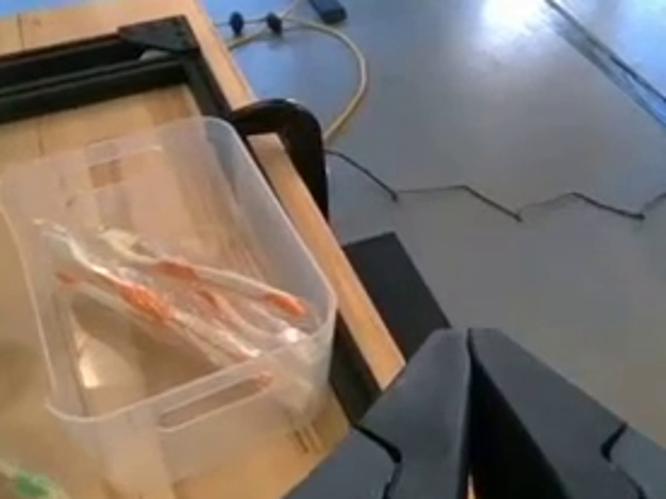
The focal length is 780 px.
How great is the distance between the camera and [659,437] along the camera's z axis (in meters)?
1.371

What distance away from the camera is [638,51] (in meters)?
2.338

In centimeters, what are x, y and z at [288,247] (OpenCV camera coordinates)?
(-2.4, -0.2, 45.1)

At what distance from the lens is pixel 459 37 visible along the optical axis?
7.963 ft

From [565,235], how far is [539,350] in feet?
1.161

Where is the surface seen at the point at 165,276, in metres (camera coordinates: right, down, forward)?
(-0.094, 0.015, 0.456)

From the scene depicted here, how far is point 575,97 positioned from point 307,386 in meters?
1.959

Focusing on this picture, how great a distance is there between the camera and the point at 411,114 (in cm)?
213.0

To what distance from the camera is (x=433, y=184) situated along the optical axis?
1.913 meters

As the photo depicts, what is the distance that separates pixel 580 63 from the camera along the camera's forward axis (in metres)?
2.289

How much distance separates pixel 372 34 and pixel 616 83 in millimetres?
769

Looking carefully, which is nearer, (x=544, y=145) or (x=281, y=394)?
(x=281, y=394)

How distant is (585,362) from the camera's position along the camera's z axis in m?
1.504

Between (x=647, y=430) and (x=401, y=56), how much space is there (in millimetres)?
1382

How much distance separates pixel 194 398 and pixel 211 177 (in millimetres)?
223

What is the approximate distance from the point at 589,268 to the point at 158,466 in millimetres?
1448

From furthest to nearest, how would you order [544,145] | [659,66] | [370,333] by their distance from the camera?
[659,66], [544,145], [370,333]

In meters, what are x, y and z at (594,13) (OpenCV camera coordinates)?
(0.880, -0.794, 2.525)

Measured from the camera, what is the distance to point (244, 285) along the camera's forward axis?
1.382 feet

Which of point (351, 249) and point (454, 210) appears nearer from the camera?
point (351, 249)

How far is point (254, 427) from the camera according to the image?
0.405 metres

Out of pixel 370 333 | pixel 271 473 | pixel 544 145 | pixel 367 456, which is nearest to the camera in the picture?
pixel 367 456

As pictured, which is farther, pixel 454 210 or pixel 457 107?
pixel 457 107
